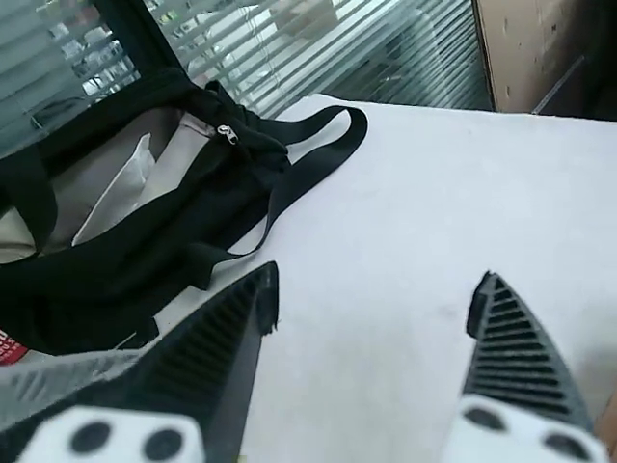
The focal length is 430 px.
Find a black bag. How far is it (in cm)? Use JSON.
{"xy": [122, 284], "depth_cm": 44.8}
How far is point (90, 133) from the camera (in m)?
0.458
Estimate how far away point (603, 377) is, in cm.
27.2
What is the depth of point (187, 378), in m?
0.090
